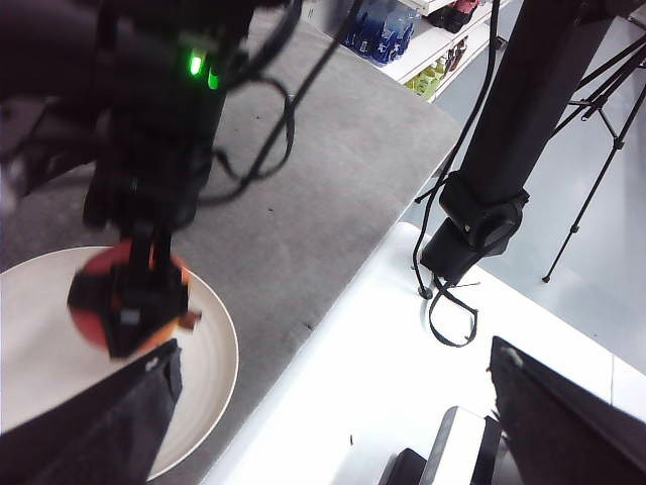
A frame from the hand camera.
### Next: depth of the spot at pixel (346,377) minus depth of the spot at pixel (98,29). Round it.
0.24 m.

### Next: depth of the spot at pixel (506,195) minus depth of the spot at pixel (104,206). Round it.
0.19 m.

### Camera-to-spot at pixel (504,416) range? Round it.
0.11 m.

### Need to know if the spot at pixel (518,442) is further from the camera than the spot at pixel (253,311). Answer yes or no.
No.

